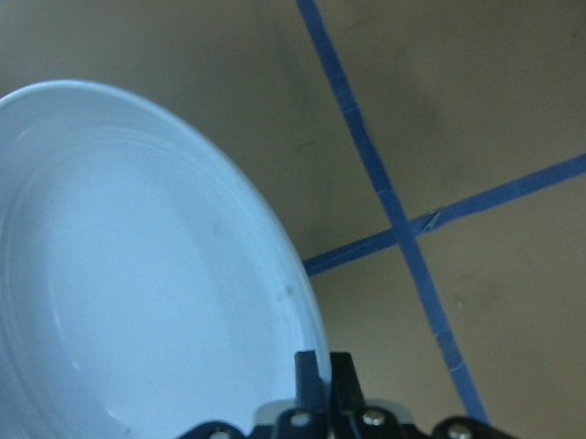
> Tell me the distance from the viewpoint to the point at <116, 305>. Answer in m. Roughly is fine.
0.20 meters
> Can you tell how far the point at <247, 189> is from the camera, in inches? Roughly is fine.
6 inches
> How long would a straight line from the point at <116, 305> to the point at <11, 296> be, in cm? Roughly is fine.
5 centimeters
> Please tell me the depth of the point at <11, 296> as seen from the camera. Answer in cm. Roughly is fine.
21 centimeters
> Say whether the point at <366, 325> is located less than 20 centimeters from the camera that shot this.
nope
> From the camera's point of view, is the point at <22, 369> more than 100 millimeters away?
yep
